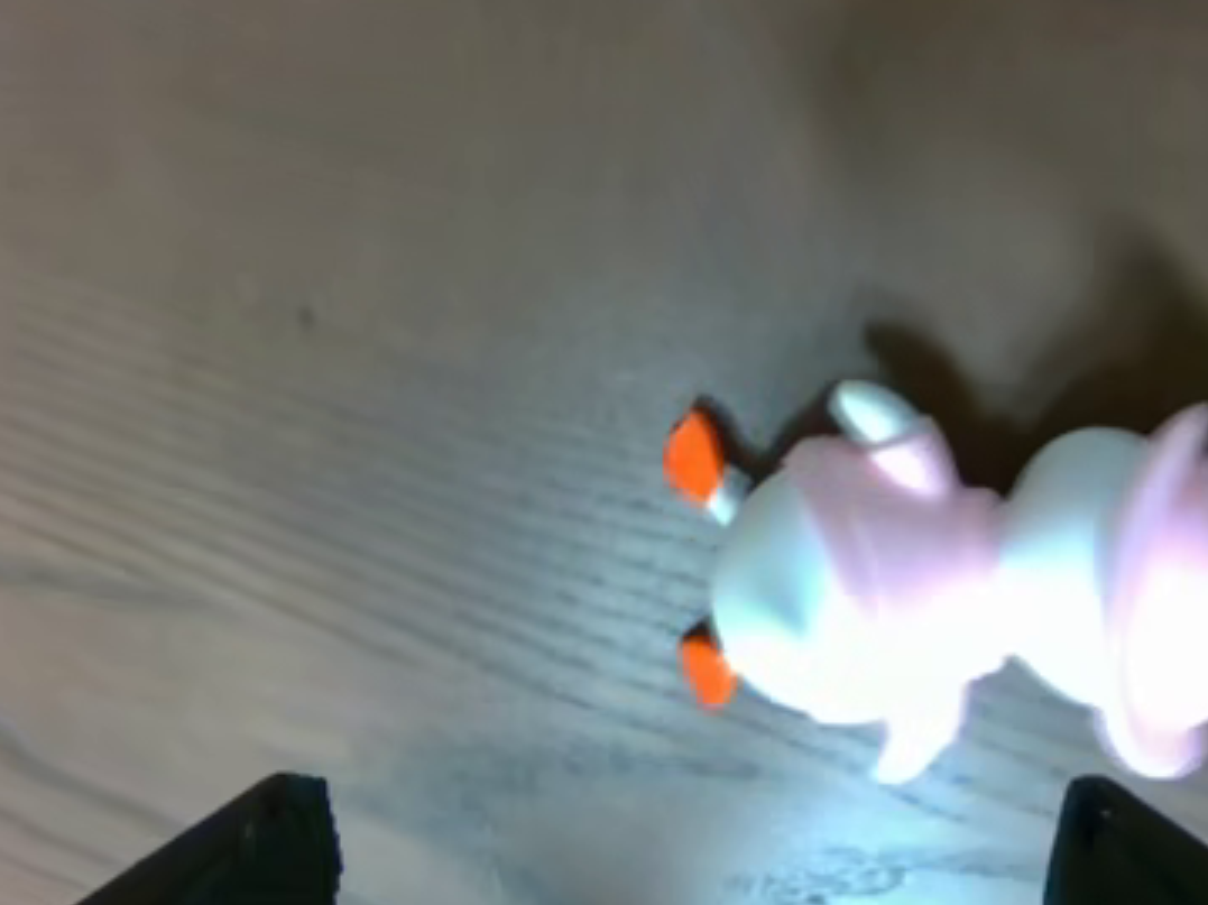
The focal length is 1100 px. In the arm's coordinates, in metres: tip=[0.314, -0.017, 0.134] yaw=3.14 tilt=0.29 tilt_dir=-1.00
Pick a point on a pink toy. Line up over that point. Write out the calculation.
Pink toy: pixel (900, 580)
Spot straight below the gripper: (762, 505)
Gap right in the image ≈ 0.025 m
Gap up in the image ≈ -0.009 m
Image right, in the arm's axes = (cos(yaw), sin(yaw)) = (cos(3.14), sin(3.14)) = (-1.000, 0.002)
Image up, in the arm's axes = (-sin(yaw), cos(yaw)) = (-0.002, -1.000)
Move = gap right × image right + gap up × image up = 0.025 × (-1.000, 0.002) + (-0.009) × (-0.002, -1.000) = (-0.025, 0.009) m
Target = tip + move = (0.314, -0.017) + (-0.025, 0.009) = (0.289, -0.008) m
Distance to move = √((-0.025)² + 0.009²) = 0.027 m
Already lined up (within 0.02 m)? 0.027 ≥ 0.02, so no
